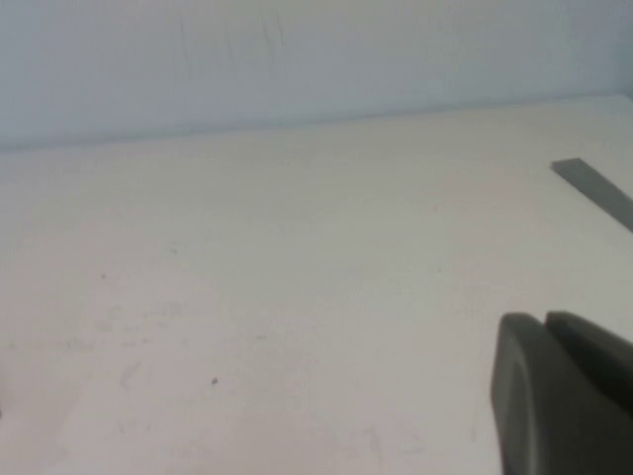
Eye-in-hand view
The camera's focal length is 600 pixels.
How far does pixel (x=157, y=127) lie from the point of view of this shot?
About 65.9 cm.

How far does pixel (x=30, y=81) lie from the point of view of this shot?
About 62.0 cm.

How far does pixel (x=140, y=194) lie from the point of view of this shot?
About 58.2 cm.

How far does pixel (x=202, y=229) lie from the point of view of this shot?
About 51.1 cm.

